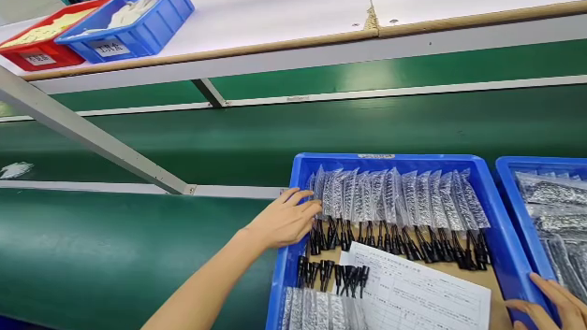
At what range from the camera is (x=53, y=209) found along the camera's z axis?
0.979 metres

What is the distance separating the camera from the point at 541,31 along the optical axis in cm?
28.6

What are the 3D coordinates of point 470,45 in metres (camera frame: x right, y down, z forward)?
(0.185, -0.164, 0.290)

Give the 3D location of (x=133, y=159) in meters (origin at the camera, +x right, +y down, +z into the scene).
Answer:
(-0.379, -0.018, 0.684)

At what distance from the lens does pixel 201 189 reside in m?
0.905

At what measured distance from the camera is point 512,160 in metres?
0.603

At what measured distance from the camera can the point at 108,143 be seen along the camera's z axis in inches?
23.67

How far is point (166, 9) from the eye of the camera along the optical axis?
346 millimetres

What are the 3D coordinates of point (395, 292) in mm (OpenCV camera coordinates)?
(166, 269, 605)

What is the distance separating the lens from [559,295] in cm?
47.6

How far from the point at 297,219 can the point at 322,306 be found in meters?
0.169

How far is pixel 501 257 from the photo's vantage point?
578 millimetres

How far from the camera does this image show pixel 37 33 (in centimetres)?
39.2
